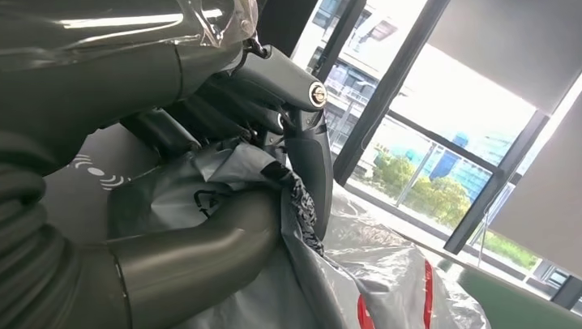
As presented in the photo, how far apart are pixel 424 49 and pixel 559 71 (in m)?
1.09

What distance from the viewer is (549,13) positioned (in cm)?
275.5

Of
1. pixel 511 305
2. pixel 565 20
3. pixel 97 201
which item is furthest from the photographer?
pixel 565 20

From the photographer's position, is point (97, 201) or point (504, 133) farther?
point (504, 133)

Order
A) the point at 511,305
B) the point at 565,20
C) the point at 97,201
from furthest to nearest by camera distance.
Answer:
the point at 565,20, the point at 511,305, the point at 97,201

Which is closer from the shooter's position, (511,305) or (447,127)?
(511,305)

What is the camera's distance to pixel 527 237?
2870 mm

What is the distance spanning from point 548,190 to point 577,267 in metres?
0.73

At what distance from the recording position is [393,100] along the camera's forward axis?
10.617 ft

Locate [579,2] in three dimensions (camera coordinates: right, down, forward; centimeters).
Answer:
(228.3, -128.7, 271.1)

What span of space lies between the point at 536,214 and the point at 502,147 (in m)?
0.66

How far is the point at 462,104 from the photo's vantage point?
10.318 ft

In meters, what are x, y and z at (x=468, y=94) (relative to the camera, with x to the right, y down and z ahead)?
(1.610, -0.634, 3.122)

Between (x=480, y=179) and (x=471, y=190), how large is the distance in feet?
0.44

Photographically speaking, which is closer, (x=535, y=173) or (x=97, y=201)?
(x=97, y=201)

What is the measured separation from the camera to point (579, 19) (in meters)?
2.73

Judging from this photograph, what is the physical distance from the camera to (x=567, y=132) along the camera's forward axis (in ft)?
8.96

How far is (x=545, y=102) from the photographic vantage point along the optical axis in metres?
2.85

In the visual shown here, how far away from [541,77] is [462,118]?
67.0cm

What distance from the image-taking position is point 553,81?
2.82 metres

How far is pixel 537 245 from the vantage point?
2.87 metres

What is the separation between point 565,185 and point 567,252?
578 mm

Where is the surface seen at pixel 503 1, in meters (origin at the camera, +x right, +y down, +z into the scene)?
(1.736, -1.332, 2.801)
